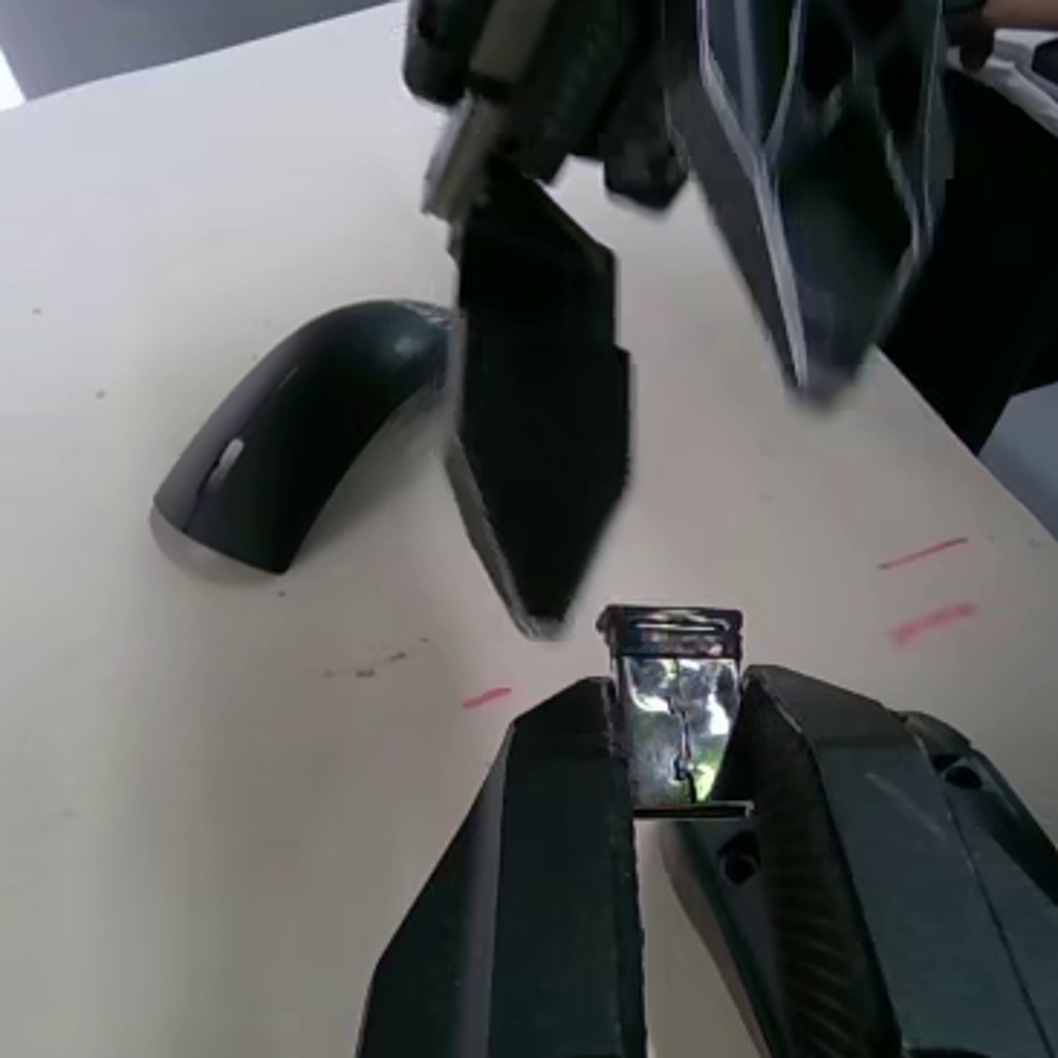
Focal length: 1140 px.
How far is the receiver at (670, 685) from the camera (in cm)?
10.7
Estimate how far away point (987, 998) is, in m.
0.061
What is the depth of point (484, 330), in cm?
17.8
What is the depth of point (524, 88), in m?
0.169
